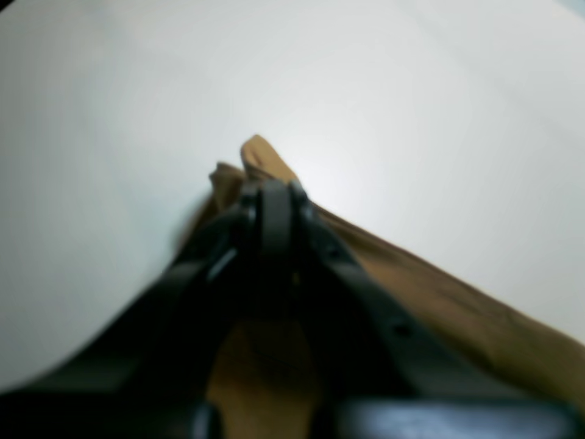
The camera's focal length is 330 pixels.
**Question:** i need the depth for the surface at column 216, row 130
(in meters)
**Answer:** The surface at column 216, row 130 sits about 0.244 meters away.

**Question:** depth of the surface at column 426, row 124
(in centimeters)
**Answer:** The camera is 29.5 centimeters from the surface at column 426, row 124.

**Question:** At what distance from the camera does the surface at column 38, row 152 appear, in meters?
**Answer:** Roughly 0.205 meters.

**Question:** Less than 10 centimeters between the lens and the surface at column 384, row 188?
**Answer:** no

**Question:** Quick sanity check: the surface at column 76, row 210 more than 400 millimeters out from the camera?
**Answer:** no

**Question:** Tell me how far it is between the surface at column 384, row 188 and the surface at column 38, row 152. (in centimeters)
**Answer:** I get 24.2 centimeters.

